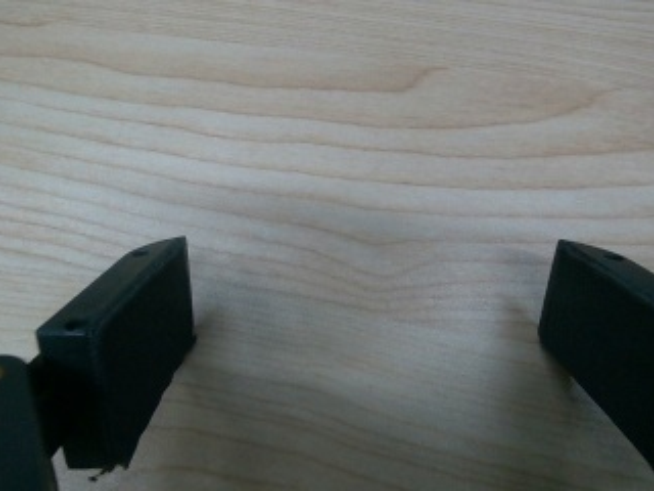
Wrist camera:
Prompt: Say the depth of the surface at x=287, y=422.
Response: 3.7 inches.

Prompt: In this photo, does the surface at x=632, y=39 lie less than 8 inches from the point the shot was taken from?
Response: Yes.

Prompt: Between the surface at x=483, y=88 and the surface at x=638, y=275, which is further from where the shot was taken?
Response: The surface at x=483, y=88.

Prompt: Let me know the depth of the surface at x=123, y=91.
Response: 5.4 inches.

